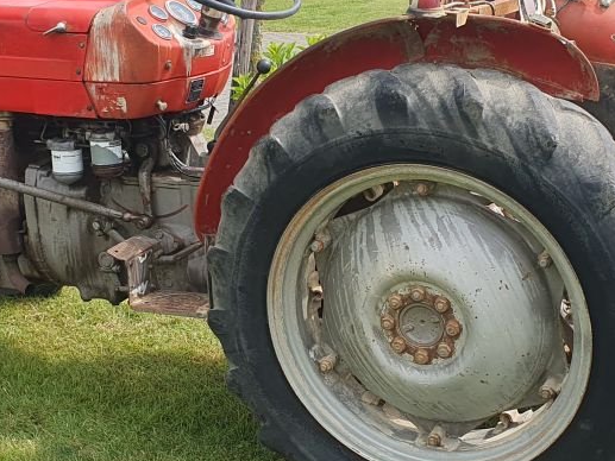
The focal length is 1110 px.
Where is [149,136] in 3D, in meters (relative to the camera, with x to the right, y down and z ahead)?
(-0.53, -0.32, 3.69)

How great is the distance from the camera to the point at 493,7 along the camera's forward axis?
3290 mm

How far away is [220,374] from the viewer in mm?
4053

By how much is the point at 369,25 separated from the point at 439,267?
653mm

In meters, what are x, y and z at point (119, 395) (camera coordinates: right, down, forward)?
(-0.66, 0.58, 3.87)

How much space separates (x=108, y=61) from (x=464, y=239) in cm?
127

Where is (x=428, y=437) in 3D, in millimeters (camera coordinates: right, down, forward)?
(330, 566, 3053)

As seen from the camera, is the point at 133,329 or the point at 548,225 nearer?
the point at 548,225

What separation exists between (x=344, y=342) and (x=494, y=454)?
0.50m

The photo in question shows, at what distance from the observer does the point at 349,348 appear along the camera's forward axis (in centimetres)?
307

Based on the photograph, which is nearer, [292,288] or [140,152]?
[292,288]

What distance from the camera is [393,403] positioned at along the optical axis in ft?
10.0

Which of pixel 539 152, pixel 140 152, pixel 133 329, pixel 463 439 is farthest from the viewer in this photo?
pixel 133 329

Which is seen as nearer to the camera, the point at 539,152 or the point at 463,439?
the point at 539,152

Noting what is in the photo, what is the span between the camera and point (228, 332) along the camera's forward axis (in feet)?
9.99

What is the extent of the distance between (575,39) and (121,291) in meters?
1.66

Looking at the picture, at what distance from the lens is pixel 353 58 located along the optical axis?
3.01 metres

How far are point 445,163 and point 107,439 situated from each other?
4.97 feet

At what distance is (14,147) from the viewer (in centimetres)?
380

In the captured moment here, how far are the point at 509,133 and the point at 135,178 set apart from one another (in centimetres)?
154

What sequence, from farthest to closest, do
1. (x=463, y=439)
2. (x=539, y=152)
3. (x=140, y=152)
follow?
(x=140, y=152)
(x=463, y=439)
(x=539, y=152)

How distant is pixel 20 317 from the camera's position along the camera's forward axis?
4.61m

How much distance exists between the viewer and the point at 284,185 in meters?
2.85
